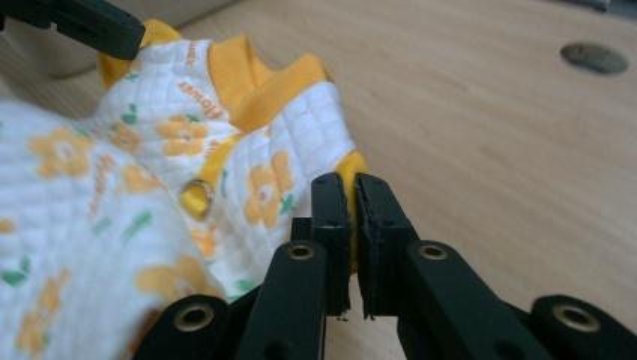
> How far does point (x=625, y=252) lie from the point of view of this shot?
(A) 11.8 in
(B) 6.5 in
B
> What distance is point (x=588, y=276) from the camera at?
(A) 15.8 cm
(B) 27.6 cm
A
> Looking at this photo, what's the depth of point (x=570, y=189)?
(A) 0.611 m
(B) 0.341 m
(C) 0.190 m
C
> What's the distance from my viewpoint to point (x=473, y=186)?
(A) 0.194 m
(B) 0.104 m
A
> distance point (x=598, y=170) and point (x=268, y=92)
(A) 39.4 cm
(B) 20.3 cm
B
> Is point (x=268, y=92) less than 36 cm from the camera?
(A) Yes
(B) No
A
